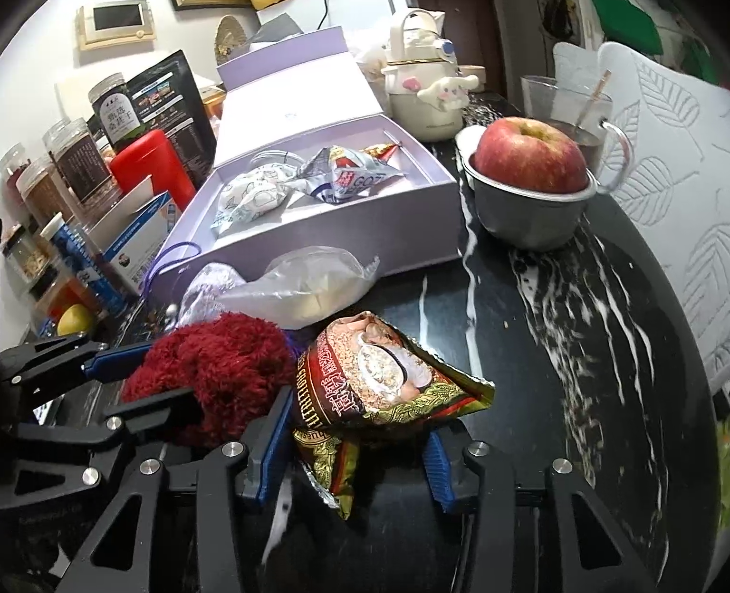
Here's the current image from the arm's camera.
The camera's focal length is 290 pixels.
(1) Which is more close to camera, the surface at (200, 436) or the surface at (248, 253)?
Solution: surface at (200, 436)
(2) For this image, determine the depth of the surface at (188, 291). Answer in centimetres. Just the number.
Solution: 15.9
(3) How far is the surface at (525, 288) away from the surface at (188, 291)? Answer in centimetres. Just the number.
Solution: 21.1
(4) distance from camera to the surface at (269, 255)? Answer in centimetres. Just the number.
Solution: 17.2
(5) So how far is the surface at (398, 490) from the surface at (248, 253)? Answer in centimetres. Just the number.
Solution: 15.3
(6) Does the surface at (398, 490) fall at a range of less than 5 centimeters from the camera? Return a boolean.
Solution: false
